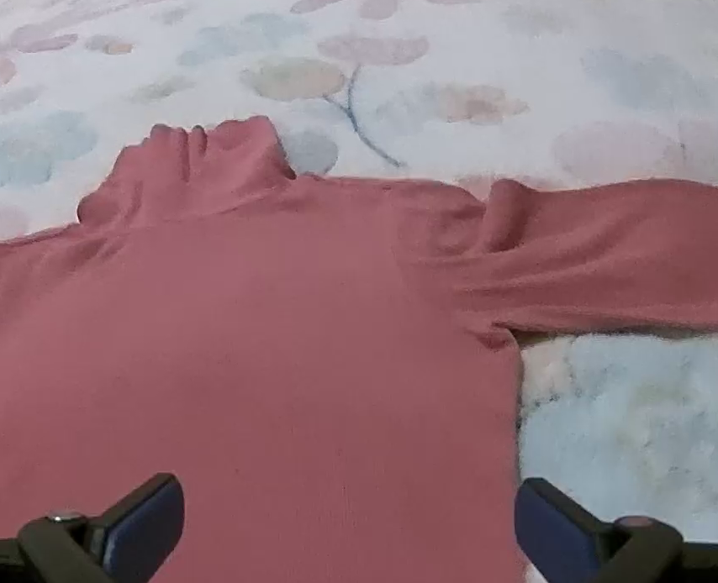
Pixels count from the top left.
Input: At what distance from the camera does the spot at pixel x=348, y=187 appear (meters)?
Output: 0.426 m
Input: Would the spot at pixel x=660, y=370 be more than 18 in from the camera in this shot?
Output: no
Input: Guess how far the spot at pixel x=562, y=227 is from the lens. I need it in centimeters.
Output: 38.0 cm
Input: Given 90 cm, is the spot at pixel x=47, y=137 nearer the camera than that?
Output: yes
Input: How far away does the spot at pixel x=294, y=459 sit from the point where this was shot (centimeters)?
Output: 26.3 cm
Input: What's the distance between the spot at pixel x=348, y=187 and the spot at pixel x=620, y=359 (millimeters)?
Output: 214 mm
